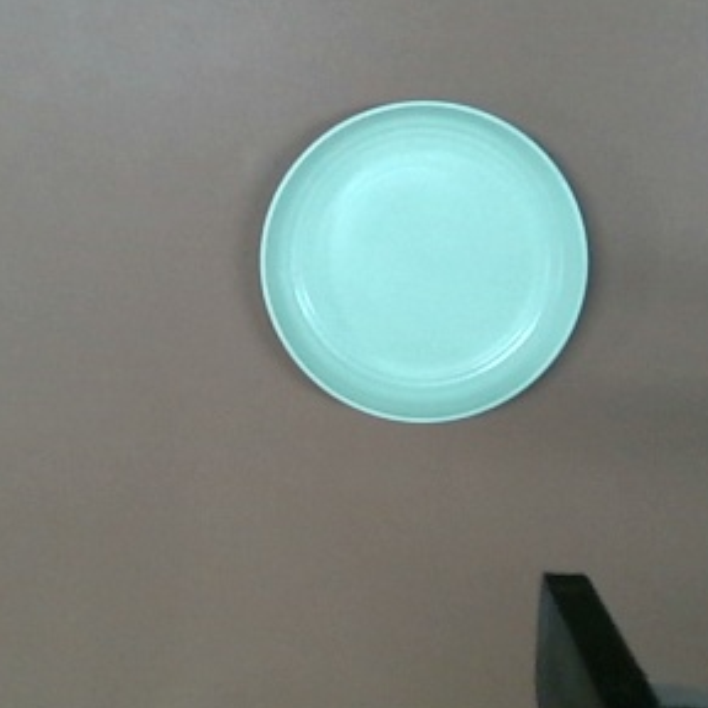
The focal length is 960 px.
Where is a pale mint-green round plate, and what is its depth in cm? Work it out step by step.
Location: (424, 264)
Endpoints: (261, 261), (586, 261)
Size in pixels = 586 - 261 = 325 px
True size: about 19.9 cm
Depth = focal length * true size / size in pixels = 960 * 19.9 / 325 = 58.8 cm
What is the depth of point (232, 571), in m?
0.654
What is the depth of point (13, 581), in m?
0.670
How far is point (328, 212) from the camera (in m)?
0.606
